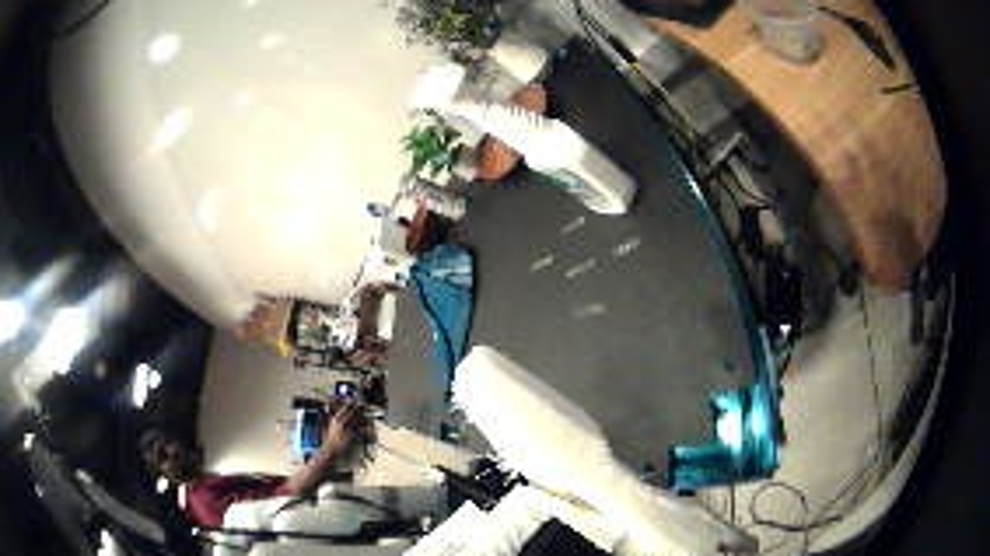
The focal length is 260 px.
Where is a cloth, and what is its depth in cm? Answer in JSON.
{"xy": [442, 271], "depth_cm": 67.9}
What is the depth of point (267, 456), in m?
3.322
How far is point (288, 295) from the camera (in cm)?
228.7
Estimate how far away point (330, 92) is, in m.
0.747
